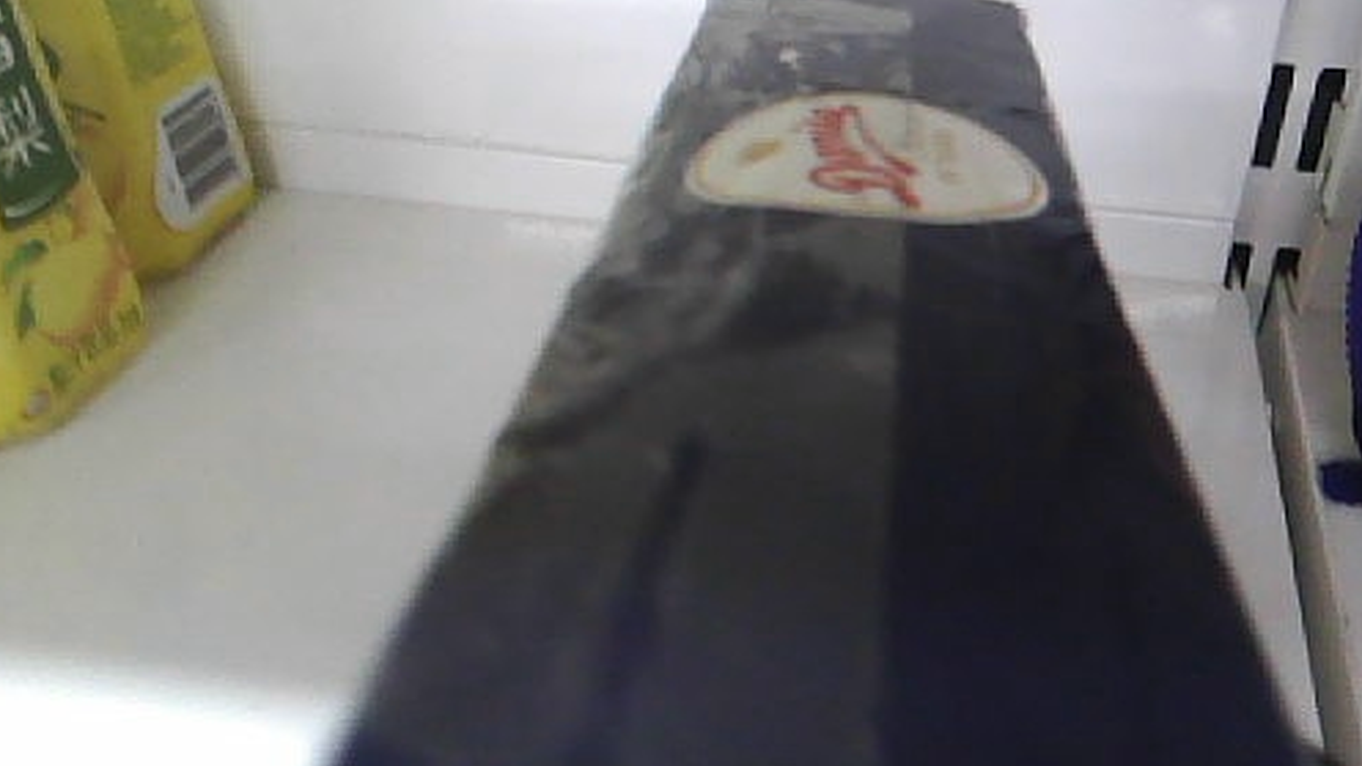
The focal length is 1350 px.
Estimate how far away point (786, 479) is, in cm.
7.4
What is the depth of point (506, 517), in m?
0.072
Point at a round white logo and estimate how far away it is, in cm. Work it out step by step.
Pixel: (863, 155)
Edge pixels: (707, 141), (1038, 170)
Size in pixels = √((1038 − 707)² + (170 − 141)²) = 332 px
Actual size ≈ 3.0 cm
Distance = focal length × actual size ÷ size in pixels = 1350 × 3.0 ÷ 332 = 12.2 cm
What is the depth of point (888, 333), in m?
0.088
